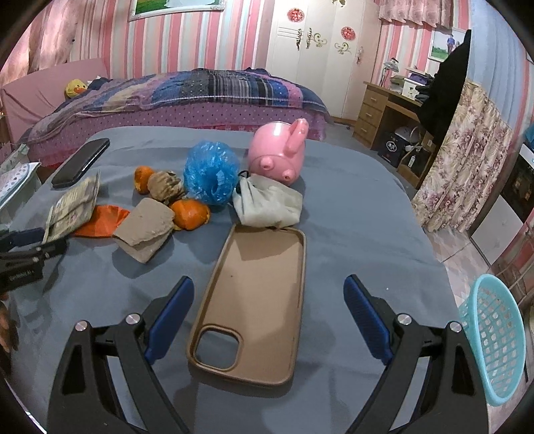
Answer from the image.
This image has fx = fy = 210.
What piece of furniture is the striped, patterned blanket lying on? The bed
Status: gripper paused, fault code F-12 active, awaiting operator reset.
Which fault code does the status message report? F-12
What would you say the width of the thing @ <267, 203> is? 0.076 m
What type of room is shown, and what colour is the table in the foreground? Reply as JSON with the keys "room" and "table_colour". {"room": "bedroom", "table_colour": "grey"}
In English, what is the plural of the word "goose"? Geese
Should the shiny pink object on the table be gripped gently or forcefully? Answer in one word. Gently
What would you say the width of the pink pig-shaped pot @ <279, 154> is? 0.071 m
